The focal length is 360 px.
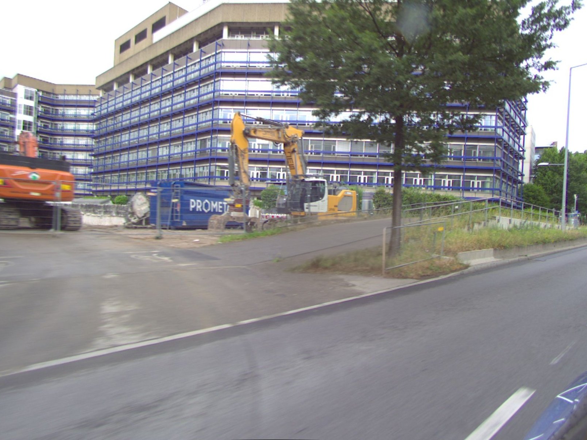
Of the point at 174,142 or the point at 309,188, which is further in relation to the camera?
the point at 174,142

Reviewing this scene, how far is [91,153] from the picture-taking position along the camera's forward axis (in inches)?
3023

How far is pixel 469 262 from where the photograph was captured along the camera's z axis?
11025mm

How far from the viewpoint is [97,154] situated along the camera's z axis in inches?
2943

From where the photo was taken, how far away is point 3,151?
15.2 meters

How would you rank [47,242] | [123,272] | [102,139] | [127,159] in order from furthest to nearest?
[102,139]
[127,159]
[47,242]
[123,272]

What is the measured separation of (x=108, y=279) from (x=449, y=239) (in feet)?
34.3

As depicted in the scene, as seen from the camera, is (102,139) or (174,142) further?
(102,139)

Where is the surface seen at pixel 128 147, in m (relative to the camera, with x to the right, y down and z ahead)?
(-30.45, -12.83, 65.41)

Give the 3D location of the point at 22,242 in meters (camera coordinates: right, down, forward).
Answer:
(-8.15, 0.66, 10.56)

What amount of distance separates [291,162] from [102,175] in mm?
65588

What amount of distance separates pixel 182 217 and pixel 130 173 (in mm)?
53234

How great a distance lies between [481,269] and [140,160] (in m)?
63.1

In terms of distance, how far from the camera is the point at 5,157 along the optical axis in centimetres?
1295

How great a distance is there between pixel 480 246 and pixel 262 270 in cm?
790

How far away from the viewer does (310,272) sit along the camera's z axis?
353 inches

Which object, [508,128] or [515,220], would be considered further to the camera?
[508,128]

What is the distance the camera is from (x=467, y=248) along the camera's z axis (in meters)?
12.0

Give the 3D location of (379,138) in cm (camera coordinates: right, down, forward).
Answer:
(265, -245, 1146)

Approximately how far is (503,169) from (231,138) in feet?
138

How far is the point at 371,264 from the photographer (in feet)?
29.9

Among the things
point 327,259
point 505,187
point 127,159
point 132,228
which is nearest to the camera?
point 327,259

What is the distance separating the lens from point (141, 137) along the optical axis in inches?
2501
